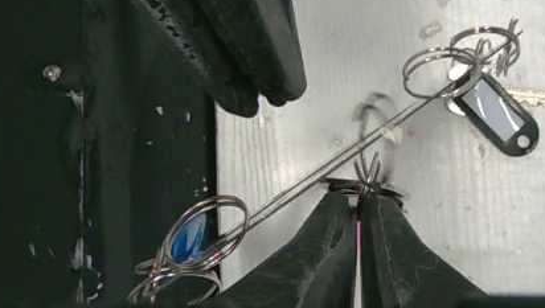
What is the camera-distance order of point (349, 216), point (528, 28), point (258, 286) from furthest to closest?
point (528, 28) > point (349, 216) > point (258, 286)

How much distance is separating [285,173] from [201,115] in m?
0.051

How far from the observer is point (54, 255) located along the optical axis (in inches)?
11.71

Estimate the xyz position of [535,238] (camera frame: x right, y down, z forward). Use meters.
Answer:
(0.122, 0.040, 0.254)

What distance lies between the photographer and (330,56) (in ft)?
0.928

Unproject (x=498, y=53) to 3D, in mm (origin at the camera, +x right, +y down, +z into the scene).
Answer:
(109, -49, 264)

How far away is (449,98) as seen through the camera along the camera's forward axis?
0.843 ft

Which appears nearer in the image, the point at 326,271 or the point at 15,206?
the point at 326,271

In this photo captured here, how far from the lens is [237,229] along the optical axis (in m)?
0.277

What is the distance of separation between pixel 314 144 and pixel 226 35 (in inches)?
7.33

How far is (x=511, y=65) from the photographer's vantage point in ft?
0.865

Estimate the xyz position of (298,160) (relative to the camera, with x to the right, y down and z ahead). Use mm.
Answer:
(13, 3, 280)

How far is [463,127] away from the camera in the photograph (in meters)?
0.266

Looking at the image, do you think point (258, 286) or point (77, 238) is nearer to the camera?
point (258, 286)

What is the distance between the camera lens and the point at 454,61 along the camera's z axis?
26.4cm

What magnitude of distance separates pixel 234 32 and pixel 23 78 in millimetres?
247

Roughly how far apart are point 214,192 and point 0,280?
0.111m

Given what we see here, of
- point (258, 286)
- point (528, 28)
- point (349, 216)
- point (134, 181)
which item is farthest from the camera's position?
point (134, 181)

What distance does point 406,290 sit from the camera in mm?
83

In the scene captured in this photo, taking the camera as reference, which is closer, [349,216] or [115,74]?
[349,216]

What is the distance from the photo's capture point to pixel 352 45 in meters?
0.281

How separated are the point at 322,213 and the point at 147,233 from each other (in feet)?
0.589

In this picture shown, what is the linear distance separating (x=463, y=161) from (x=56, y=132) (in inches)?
7.90
